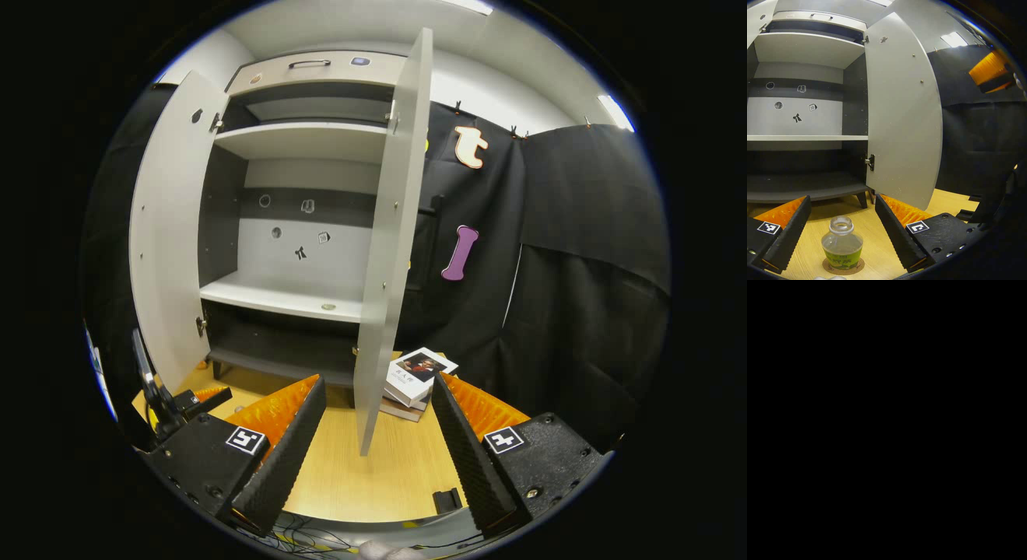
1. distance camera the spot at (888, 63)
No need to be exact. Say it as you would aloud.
thirty-four centimetres
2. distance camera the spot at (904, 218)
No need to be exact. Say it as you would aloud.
ten centimetres
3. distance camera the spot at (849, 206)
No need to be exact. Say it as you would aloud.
forty-six centimetres
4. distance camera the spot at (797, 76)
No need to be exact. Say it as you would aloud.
forty-three centimetres
